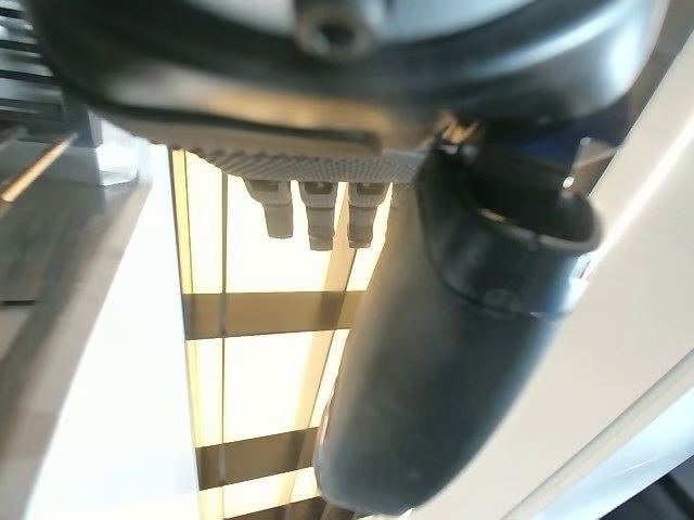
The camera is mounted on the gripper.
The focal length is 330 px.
shallower of pixel (258, 173) and pixel (158, 72) = Pixel (158, 72).
pixel (406, 411) camera distance = 6.8 centimeters.
Euclidean pixel (541, 195)–pixel (435, 336) = 2.9 centimeters.
pixel (541, 195) distance to camera = 5.3 centimeters.
